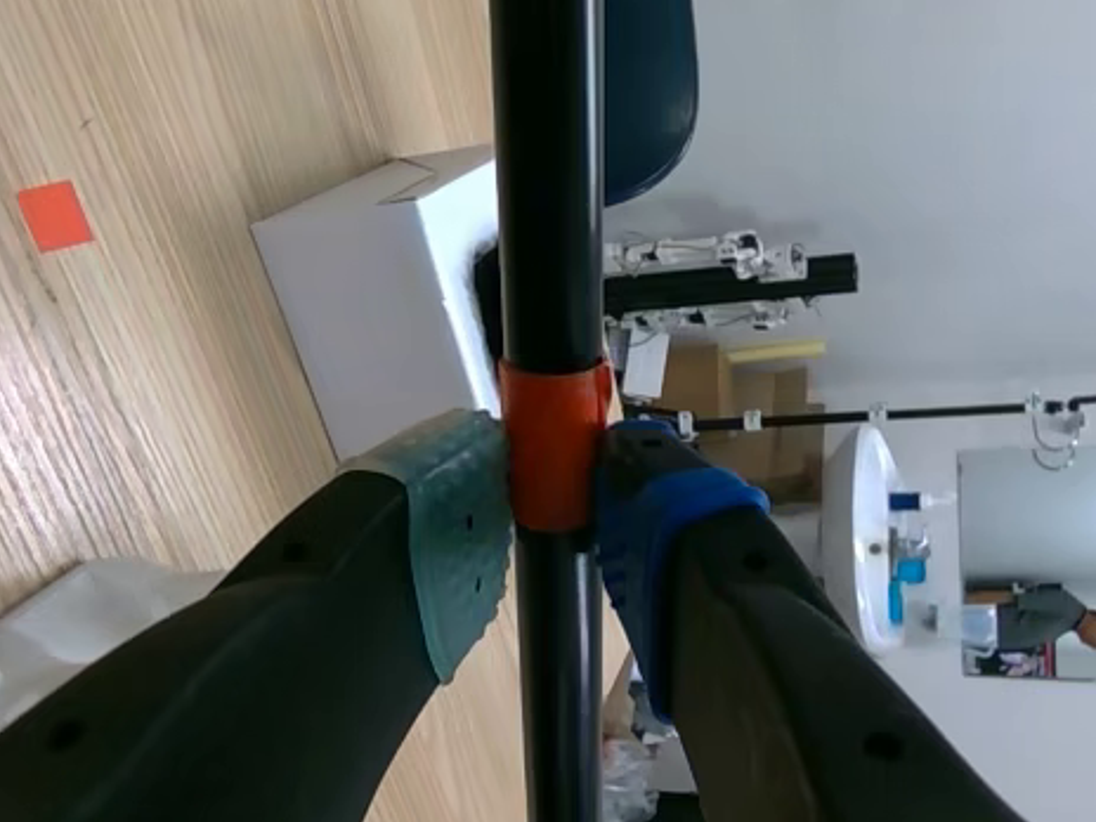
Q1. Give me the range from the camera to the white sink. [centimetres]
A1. 222.3 centimeters

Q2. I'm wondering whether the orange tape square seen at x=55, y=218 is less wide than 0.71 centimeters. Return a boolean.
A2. False

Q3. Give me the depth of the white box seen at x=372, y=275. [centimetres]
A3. 34.5 centimeters

